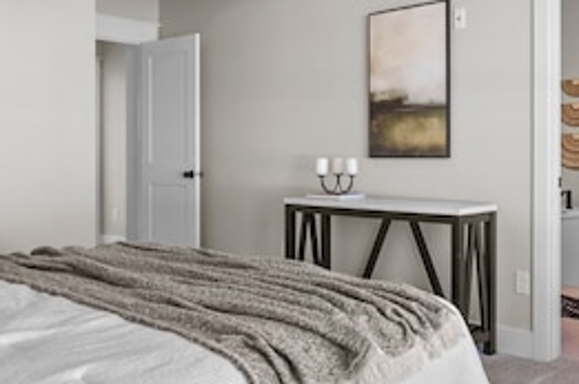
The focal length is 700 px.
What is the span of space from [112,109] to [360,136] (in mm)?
3779

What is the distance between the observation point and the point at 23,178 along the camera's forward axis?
449 cm

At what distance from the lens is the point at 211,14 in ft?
17.8

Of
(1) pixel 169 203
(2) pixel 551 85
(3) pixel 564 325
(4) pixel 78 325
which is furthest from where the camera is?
(1) pixel 169 203

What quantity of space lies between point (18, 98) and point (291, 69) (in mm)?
1658

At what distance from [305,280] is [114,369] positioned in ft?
2.76

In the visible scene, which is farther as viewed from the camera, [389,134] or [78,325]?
[389,134]

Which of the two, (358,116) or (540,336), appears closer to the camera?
(540,336)

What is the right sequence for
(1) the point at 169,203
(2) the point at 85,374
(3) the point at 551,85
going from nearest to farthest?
(2) the point at 85,374 < (3) the point at 551,85 < (1) the point at 169,203

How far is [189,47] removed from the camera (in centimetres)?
532

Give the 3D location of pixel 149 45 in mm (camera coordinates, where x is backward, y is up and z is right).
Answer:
(-5701, 1157, -1058)

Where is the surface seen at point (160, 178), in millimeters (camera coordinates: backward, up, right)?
(-5711, 112, -966)

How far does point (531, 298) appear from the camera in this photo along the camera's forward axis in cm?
351

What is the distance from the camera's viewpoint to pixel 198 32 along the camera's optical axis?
18.3 feet

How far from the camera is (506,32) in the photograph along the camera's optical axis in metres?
3.52

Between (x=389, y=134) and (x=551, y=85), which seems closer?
(x=551, y=85)

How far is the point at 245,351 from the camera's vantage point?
1567 millimetres

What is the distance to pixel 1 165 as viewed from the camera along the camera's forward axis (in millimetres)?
4413

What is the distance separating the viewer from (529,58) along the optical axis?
3.43 metres

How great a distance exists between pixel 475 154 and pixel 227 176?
218cm

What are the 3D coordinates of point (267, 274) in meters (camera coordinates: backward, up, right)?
(-2.33, -0.27, -0.06)

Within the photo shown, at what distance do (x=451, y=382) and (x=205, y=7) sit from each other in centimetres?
428

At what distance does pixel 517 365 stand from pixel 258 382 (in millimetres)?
2312
